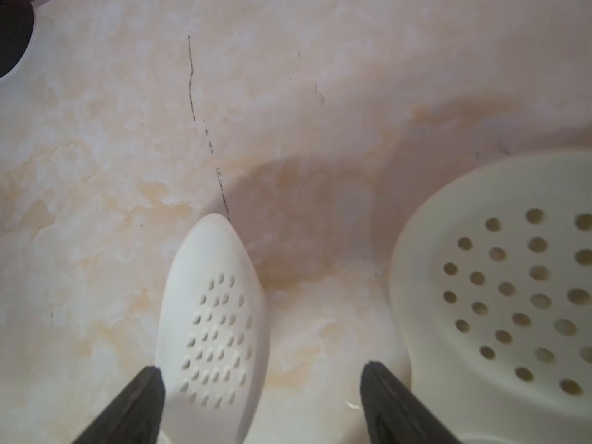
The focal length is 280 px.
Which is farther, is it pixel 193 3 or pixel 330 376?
pixel 193 3

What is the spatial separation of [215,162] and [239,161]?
0.059 ft

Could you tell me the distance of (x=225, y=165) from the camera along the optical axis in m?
0.187

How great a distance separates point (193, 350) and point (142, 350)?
6.4 cm

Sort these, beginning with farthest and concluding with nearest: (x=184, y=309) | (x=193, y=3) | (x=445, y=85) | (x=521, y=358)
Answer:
(x=193, y=3), (x=445, y=85), (x=184, y=309), (x=521, y=358)

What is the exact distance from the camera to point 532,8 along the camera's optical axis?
0.172 m

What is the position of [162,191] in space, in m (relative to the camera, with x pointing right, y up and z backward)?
(-0.096, 0.020, -0.192)

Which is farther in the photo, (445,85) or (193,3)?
(193,3)

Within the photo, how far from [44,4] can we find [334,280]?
0.355m

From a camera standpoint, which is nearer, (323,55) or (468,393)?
(468,393)

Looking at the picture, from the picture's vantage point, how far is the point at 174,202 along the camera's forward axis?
0.189 metres

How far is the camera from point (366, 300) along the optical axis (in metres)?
0.161

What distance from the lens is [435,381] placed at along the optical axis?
14.0 cm

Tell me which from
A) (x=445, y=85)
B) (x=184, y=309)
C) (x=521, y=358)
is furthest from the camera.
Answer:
(x=445, y=85)

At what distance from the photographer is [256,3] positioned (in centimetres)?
20.3

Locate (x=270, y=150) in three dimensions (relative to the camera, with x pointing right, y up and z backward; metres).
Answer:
(-0.018, 0.043, -0.184)

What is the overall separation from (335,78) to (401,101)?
42mm

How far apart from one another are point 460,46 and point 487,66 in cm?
1.8

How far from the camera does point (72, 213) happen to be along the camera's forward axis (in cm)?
20.2

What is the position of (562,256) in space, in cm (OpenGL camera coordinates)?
(9.6, -1.2, -11.6)

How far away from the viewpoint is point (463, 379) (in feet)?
0.449

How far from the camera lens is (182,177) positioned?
0.191 m

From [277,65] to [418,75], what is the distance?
0.285ft
